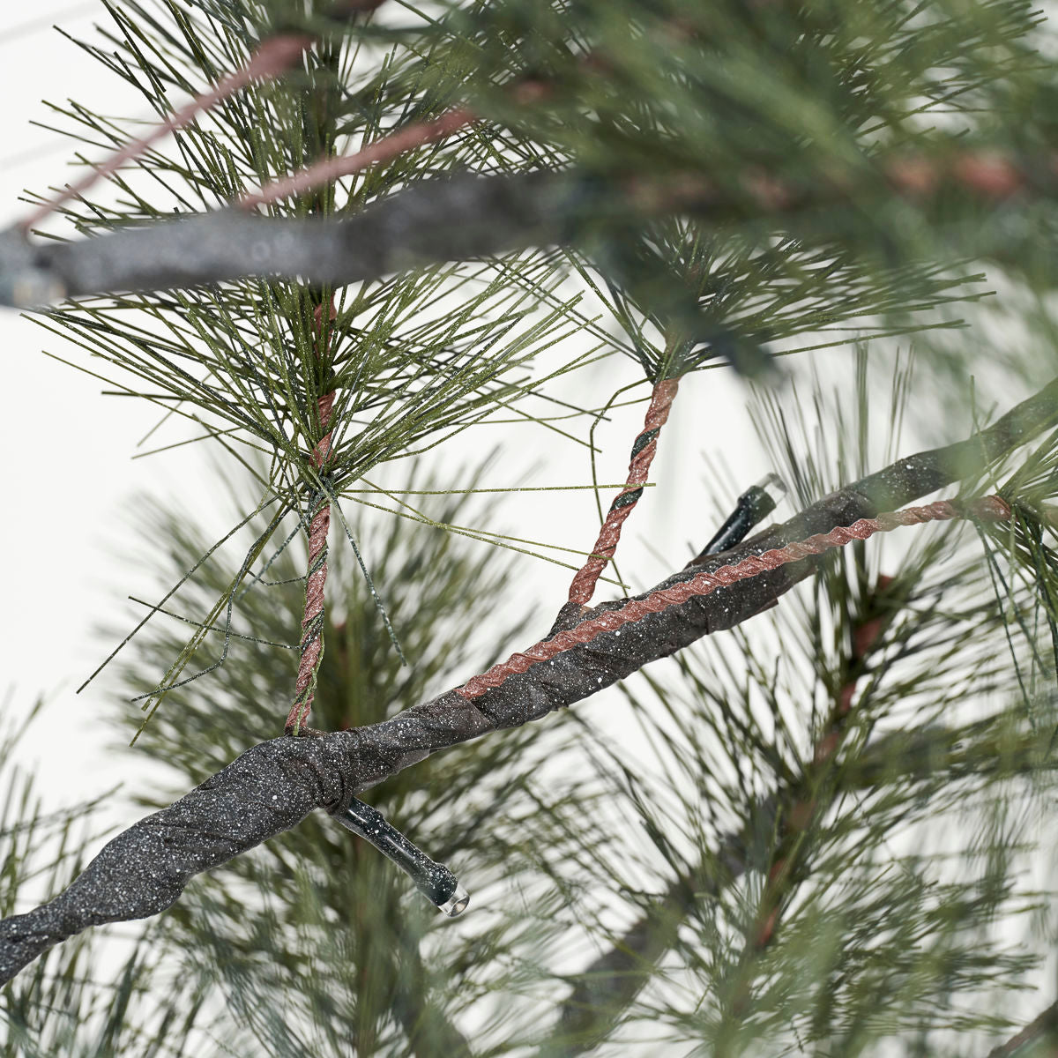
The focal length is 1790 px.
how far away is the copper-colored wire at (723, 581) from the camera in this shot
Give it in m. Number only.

0.329

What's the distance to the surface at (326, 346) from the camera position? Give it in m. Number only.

0.331

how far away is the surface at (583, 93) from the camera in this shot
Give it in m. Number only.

0.226

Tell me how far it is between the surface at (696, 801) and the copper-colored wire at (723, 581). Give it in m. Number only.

0.104

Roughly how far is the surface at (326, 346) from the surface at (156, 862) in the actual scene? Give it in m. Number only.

0.099

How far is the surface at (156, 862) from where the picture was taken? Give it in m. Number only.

0.293

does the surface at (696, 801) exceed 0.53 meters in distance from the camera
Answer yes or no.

No.

